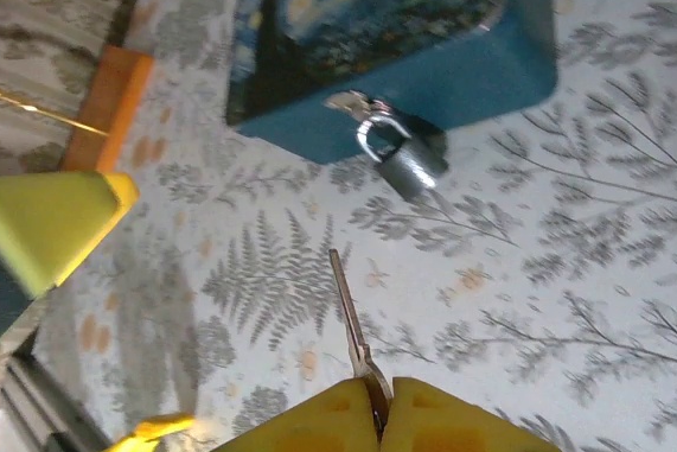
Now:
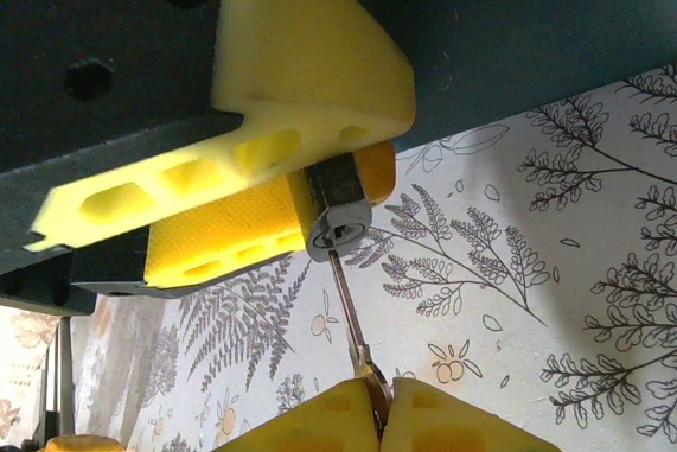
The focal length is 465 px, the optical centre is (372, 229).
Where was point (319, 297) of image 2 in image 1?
[364, 263]
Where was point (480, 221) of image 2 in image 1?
[472, 201]
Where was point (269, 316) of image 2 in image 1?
[324, 285]
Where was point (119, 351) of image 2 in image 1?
[141, 355]
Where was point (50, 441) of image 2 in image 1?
[142, 422]
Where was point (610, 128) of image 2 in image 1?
[532, 149]
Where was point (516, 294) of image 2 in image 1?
[501, 235]
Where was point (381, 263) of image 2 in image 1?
[410, 234]
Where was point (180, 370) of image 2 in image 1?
[238, 344]
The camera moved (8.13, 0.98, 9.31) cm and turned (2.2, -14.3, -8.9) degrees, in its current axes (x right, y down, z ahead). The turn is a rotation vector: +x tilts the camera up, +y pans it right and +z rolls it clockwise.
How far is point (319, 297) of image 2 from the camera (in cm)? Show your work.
Same point in image 1: (364, 263)
Lens distortion: small
Corrected for the turn = (364, 263) rotated by (-2.2, 14.3, 8.9) degrees = (475, 290)
Shift in x = 475 - 319 = 156 px
Pixels from centre = 475 - 372 = 103 px
Depth = (focal length · move right - pixels from centre · move ahead) / shift = (465 · 8.13 - 103 · 9.31) / 156 = (3780.45 - 958.93) / 156 = 2821.52 / 156 = 18.1 cm
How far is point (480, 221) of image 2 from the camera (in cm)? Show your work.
Same point in image 1: (472, 201)
Lens distortion: small
Corrected for the turn = (472, 201) rotated by (-2.2, 14.3, 8.9) degrees = (605, 244)
Shift in x = 605 - 480 = 125 px
Pixels from centre = 605 - 372 = 233 px
Depth = (focal length · move right - pixels from centre · move ahead) / shift = (465 · 8.13 - 233 · 9.31) / 125 = (3780.45 - 2169.23) / 125 = 1611.22 / 125 = 12.9 cm
